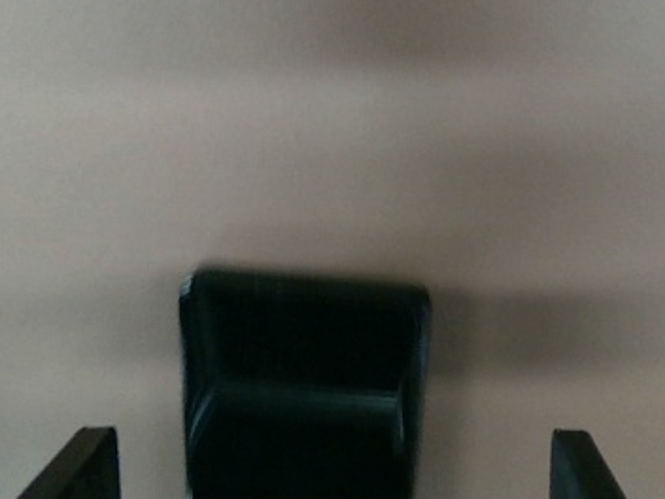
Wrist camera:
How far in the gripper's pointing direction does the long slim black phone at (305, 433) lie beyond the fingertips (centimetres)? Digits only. 4.0
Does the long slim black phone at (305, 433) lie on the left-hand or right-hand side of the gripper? left
